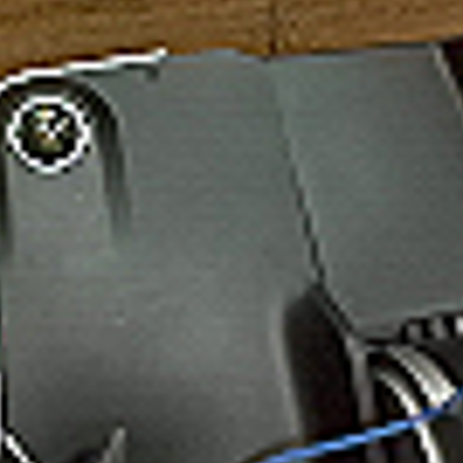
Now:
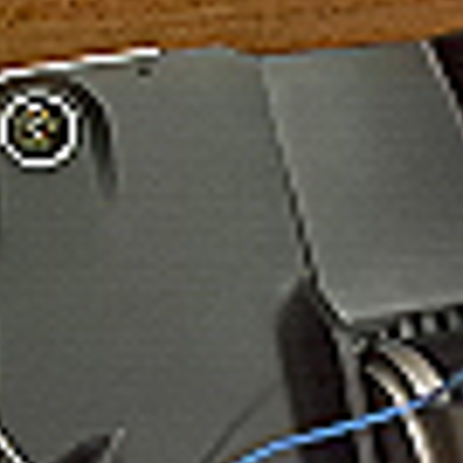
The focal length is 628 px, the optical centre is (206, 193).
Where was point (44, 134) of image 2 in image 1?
[52, 136]
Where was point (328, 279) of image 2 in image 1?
[335, 281]
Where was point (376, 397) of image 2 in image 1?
[387, 403]
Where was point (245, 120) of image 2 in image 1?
[253, 124]
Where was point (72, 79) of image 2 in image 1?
[79, 82]
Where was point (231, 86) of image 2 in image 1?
[239, 89]
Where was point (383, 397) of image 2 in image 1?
[395, 404]
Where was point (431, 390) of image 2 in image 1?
[445, 398]
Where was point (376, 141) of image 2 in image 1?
[385, 145]
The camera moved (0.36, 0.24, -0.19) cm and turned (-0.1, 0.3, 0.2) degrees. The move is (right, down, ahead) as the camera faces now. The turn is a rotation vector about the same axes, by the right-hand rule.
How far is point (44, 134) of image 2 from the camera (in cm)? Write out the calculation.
Same point in image 1: (52, 136)
Lens distortion: small
Corrected for the turn = (52, 136) rotated by (0.1, -0.3, -0.2) degrees = (48, 135)
Disparity in x = 48 - 44 = 4 px, too small to triangulate
Estimated depth: about 44.1 cm
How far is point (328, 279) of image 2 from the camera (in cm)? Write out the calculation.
Same point in image 1: (335, 281)
Lens distortion: small
Corrected for the turn = (335, 281) rotated by (0.1, -0.3, -0.2) degrees = (332, 279)
Disparity in x = 332 - 328 = 4 px, too small to triangulate
Estimated depth: about 47.3 cm
